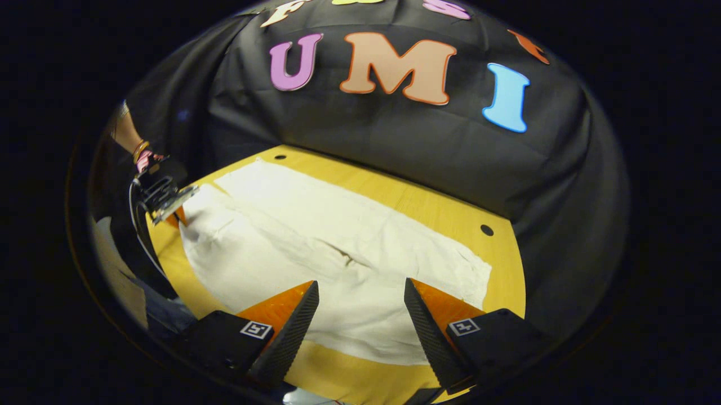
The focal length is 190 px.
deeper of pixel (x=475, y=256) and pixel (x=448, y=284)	Pixel (x=475, y=256)
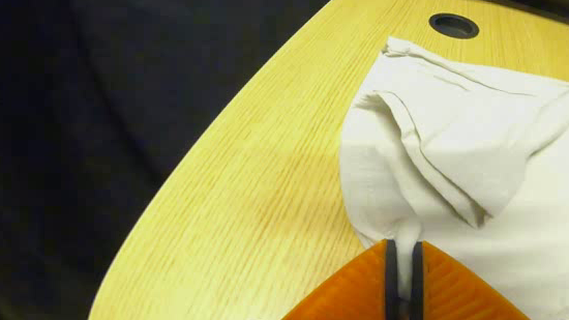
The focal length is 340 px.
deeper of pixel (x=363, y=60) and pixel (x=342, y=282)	Pixel (x=363, y=60)
